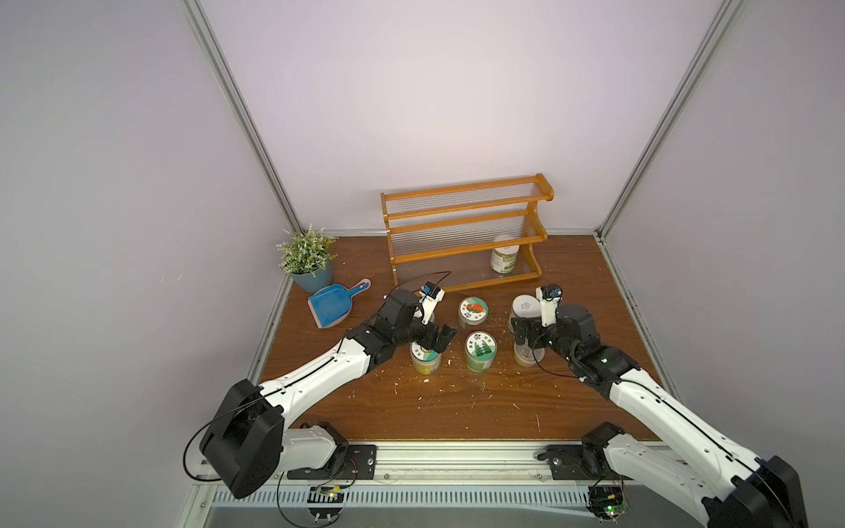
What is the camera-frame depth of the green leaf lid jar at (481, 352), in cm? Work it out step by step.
Edges: (481, 331), (481, 372)
Real size: about 11.2 cm
Apparent size = 372 - 331 = 41 px
Focal length: about 320 px
Distance = focal length * real size / apparent size = 320 * 11.2 / 41 = 87.4 cm
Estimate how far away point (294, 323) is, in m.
1.000
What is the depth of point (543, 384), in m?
0.864
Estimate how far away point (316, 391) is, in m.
0.489
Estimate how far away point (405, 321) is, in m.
0.652
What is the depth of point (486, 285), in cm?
104.8
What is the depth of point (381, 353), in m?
0.598
